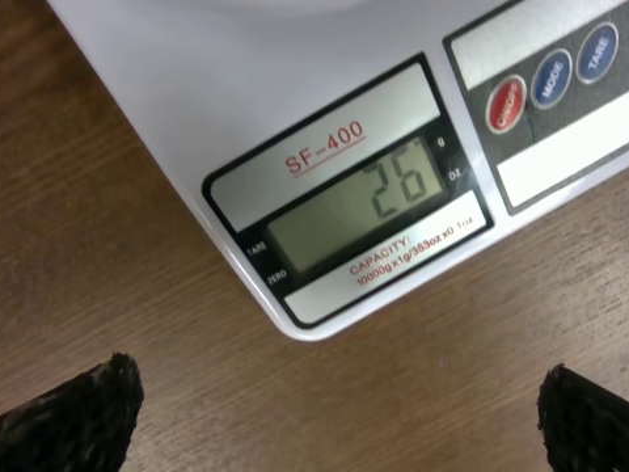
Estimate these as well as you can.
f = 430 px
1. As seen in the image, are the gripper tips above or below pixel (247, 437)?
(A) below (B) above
B
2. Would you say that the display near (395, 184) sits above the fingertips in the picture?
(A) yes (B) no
A
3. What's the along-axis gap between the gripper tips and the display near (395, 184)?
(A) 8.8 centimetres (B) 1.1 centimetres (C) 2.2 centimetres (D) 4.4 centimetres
D
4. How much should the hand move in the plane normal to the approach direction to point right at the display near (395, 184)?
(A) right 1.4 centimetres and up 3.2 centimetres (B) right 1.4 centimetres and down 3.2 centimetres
A
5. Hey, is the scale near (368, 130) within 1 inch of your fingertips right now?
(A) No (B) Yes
A
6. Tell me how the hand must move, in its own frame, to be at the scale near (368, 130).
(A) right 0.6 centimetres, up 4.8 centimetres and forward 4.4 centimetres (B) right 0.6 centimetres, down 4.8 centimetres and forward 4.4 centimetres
A
